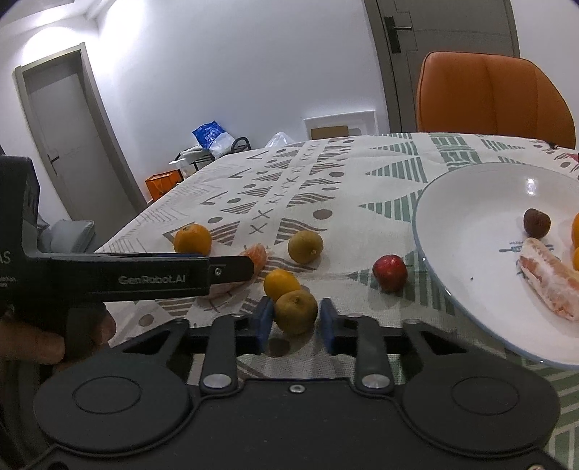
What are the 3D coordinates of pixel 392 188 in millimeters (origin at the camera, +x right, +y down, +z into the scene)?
(100, -53, 270)

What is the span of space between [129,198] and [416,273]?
9.709ft

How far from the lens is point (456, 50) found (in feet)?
3.369

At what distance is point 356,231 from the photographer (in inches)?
8.88

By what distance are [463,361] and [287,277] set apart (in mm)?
134

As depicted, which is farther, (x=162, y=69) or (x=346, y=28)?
(x=162, y=69)

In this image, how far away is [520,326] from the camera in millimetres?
110

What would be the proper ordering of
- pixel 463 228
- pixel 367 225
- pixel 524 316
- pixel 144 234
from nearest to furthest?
pixel 524 316
pixel 463 228
pixel 367 225
pixel 144 234

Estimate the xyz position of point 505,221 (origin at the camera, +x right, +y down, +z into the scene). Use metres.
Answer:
(0.176, -0.014, 0.179)

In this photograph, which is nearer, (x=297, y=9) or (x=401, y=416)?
(x=401, y=416)

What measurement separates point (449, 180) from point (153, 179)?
8.554 ft

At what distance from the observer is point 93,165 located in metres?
1.988

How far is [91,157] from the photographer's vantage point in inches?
76.97

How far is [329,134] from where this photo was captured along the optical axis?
160.7cm

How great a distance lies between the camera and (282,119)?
1689 millimetres

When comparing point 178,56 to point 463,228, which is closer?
point 463,228

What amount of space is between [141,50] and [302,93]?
150.4 centimetres

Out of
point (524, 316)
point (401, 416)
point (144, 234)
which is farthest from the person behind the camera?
point (144, 234)

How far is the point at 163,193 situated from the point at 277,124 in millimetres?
1348

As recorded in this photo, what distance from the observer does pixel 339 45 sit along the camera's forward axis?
1.265m

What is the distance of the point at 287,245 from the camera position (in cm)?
23.8

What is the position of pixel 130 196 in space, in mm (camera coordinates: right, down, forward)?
(-1741, -444, 2416)

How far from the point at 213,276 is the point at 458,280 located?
0.489 feet
